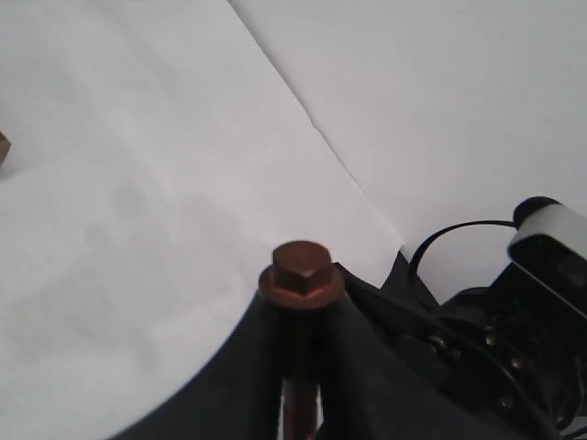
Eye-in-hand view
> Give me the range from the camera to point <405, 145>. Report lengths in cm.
69.5 cm
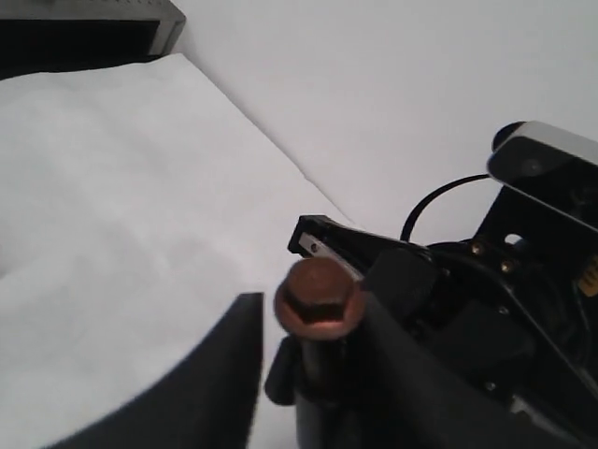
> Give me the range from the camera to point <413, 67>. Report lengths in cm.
62.6 cm
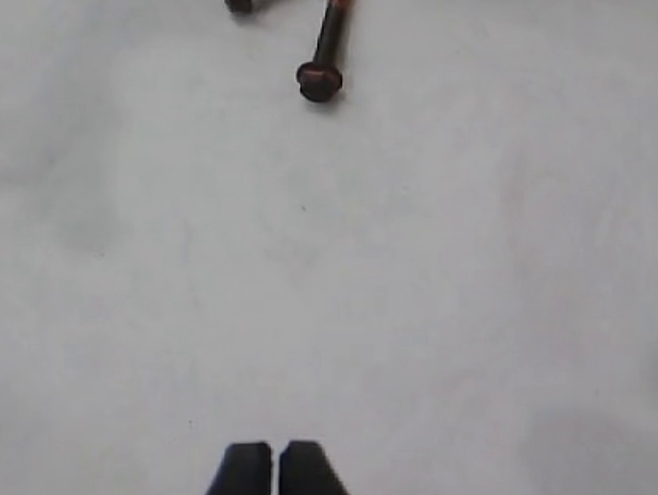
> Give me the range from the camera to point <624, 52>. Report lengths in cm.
32.2 cm
